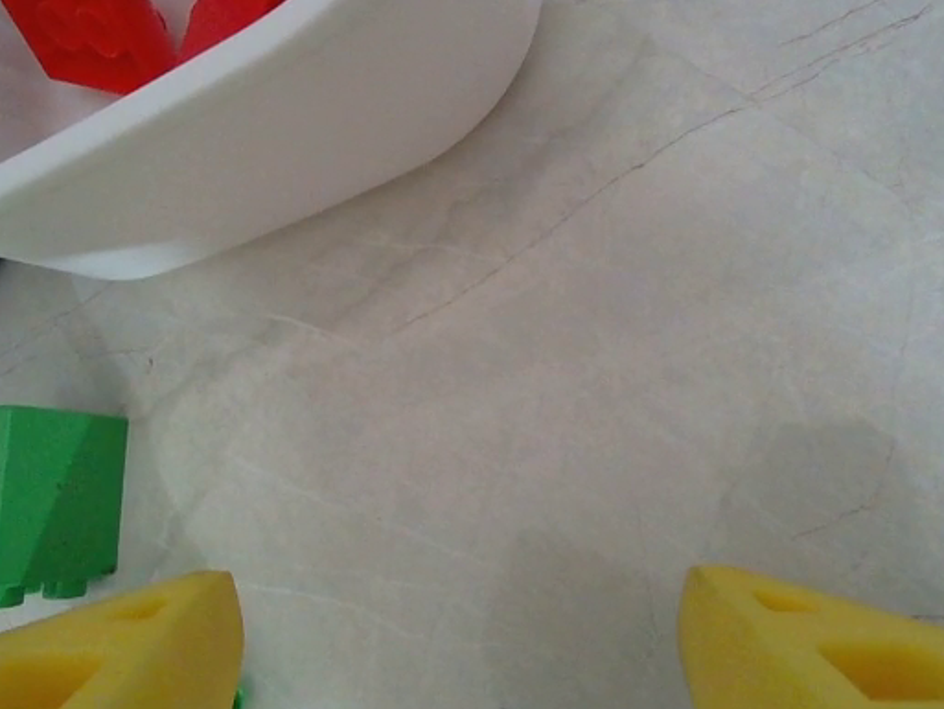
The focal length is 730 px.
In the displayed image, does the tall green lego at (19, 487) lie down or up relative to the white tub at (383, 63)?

down

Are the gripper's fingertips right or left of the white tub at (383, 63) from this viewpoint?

right

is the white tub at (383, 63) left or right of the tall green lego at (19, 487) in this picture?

right

